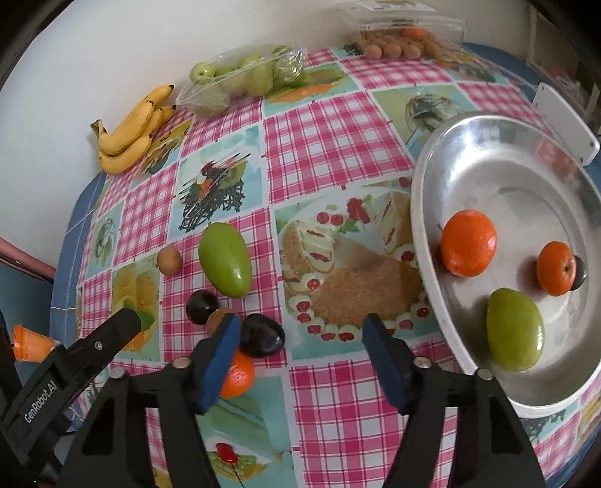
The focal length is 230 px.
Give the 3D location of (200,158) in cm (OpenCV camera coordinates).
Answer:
(-11.8, -11.7, 23.7)

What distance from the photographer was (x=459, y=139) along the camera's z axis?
0.126m

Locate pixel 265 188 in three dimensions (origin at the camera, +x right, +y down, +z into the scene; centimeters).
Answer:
(-2.9, -5.9, 18.9)

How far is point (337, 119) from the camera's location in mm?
192

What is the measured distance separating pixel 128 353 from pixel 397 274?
26.9 centimetres

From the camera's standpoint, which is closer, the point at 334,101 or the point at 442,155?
the point at 442,155

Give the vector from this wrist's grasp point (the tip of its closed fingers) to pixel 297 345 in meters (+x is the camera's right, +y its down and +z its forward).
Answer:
(-0.002, 0.020, 0.011)

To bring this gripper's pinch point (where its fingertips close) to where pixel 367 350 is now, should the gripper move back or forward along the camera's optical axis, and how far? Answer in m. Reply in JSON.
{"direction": "back", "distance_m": 0.031}

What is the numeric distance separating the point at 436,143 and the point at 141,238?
30.7 centimetres

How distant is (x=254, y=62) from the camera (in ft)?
0.646

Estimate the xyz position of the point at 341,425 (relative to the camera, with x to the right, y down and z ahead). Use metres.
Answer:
(0.026, 0.104, 0.114)

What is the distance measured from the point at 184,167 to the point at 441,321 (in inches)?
11.59

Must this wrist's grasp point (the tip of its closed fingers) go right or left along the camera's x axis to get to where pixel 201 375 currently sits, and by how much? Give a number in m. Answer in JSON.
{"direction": "left", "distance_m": 0.035}

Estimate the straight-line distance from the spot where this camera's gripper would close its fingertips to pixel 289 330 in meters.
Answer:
0.021

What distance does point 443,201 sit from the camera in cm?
13.2

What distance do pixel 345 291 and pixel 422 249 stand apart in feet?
0.186

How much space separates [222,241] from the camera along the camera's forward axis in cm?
14.6

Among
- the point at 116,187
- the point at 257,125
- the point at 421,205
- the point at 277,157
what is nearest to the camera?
the point at 421,205

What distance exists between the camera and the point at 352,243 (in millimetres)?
151

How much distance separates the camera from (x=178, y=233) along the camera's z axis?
0.681 ft

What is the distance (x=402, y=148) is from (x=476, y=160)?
6.6 cm

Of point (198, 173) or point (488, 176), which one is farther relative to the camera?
point (198, 173)

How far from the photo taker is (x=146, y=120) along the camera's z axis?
27.5 cm

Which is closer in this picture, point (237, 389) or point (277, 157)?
point (237, 389)

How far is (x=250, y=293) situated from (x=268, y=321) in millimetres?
35

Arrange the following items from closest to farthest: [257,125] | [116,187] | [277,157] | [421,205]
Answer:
1. [421,205]
2. [277,157]
3. [257,125]
4. [116,187]

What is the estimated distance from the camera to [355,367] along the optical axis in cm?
12.5
